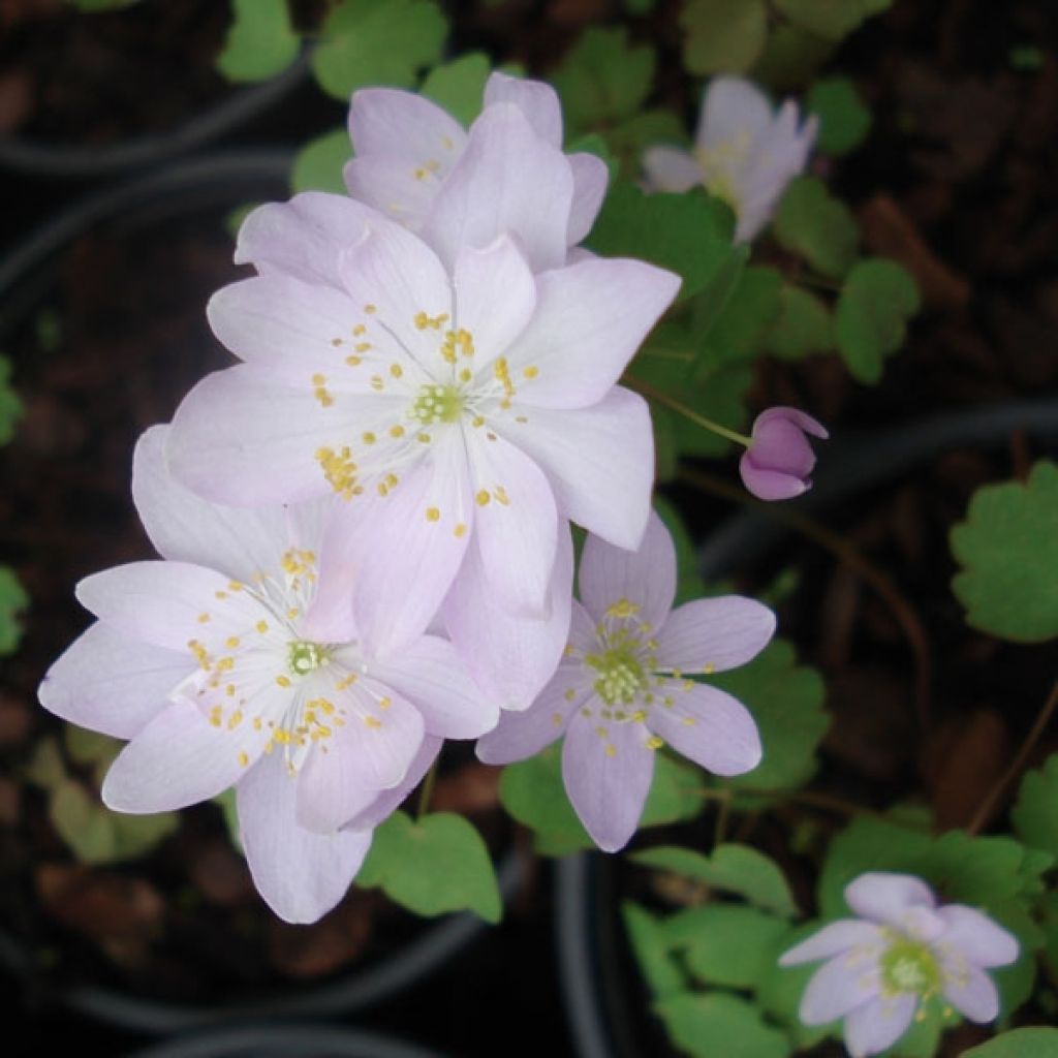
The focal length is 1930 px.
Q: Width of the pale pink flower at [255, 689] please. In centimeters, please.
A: 2.8 centimeters
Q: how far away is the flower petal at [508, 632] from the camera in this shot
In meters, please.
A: 0.120 meters
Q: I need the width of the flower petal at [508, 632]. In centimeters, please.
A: 0.8 centimeters
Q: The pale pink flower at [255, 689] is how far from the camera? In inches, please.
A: 5.2 inches
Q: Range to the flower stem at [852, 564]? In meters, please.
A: 0.170 meters
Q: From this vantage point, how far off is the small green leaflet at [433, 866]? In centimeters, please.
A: 13.9 centimeters
